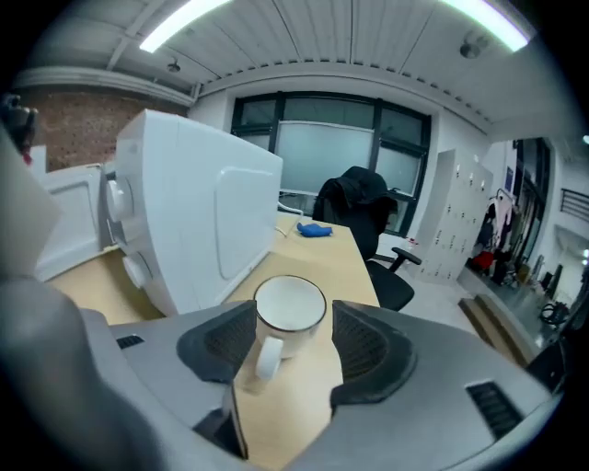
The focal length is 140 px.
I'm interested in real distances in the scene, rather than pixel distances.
Let me check the distance from the spot at pixel [304, 272] to the spot at pixel [374, 190]. Answer: 0.864m
Which lies at the greater depth: the white microwave seen at [203, 211] or the black office chair seen at [363, 207]? Answer: the black office chair
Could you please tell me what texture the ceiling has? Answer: Ridged, with parallel lines
In this picture, how far from the camera is the spot at pixel [277, 155]? Answer: 2.341m
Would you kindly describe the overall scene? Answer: A gripper is reaching toward a cup on a light wooden table, beside a large white appliance with knobs. Behind the table are an office chair, a wide dark-framed window and a set of lockers. Bright strip lights shine from the ceiling.
How far is the black office chair seen at [363, 207] to the white microwave seen at [203, 211]? Answer: 0.966m
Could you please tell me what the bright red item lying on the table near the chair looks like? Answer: That item is blue, not red.
